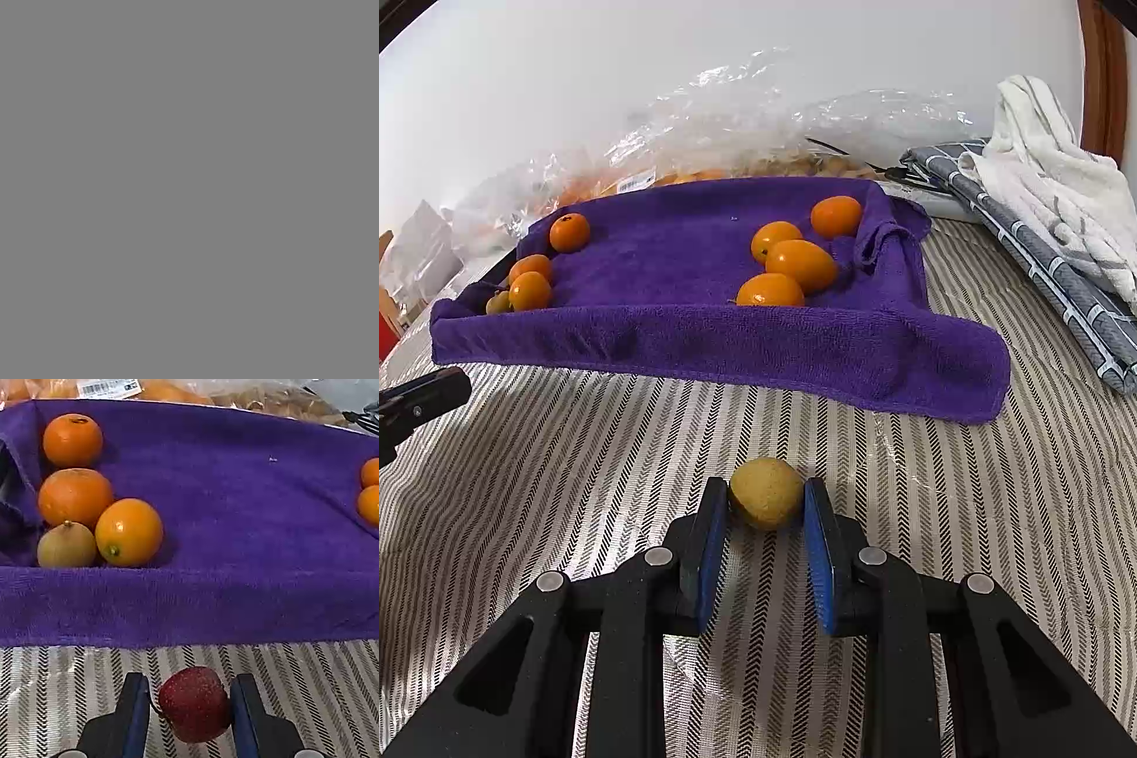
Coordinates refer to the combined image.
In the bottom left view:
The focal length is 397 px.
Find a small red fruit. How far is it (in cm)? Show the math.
Pixel: (195, 704)
Edge pixels: (177, 672), (211, 740)
Size in pixels = sqrt((211 - 177)**2 + (740 - 672)**2) = 76 px
Actual size ~ 2.2 cm
Distance = focal length * actual size / size in pixels = 397 * 2.2 / 76 = 11.5 cm
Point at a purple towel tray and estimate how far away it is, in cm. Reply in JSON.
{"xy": [195, 601], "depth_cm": 15.6}
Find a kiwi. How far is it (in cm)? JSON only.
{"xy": [65, 545], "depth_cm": 17.1}
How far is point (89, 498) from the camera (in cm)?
19.4
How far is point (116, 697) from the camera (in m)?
0.150
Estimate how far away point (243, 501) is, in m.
0.260
